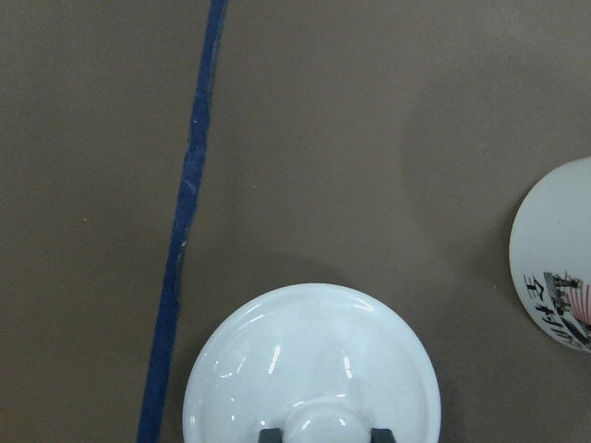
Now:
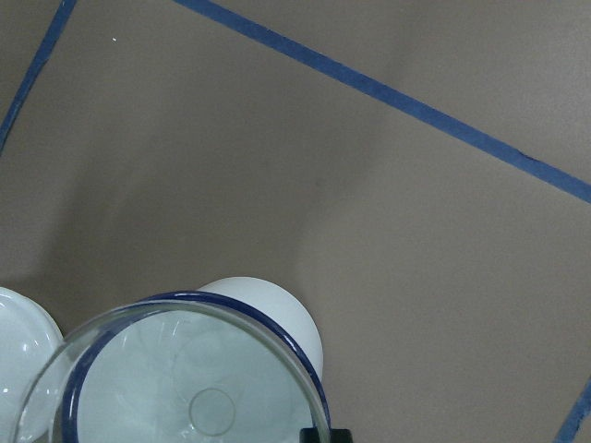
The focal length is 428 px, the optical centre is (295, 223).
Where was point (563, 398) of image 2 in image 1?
out of view
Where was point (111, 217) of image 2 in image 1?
[384, 148]
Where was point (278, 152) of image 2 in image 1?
[548, 14]
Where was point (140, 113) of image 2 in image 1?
[377, 13]
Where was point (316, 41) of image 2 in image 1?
out of view
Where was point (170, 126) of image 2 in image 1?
[418, 19]
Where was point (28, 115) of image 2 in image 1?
[230, 55]
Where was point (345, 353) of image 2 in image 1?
out of view
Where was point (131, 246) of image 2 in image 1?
[421, 175]
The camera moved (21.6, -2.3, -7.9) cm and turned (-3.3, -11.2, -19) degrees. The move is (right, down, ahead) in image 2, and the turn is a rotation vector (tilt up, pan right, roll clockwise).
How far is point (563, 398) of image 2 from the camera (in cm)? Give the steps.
Match in image 1: out of view, so can't triangulate
Estimated depth ≈ 25.0 cm
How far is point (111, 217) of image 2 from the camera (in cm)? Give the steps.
Match in image 1: (384, 148)
Lens distortion: small
Corrected for the turn = (384, 148) rotated by (3.3, 11.2, 19) degrees = (502, 167)
Disparity in x = 502 - 111 = 391 px
Pixels from centre = 502 - 295 = 207 px
Depth = (focal length × move right - pixels from centre × move ahead) / disparity = (428 × 21.6 - 207 × (-7.9)) / 391 = (9244.8 - (-1635.3)) / 391 = 10880.1 / 391 = 27.8 cm
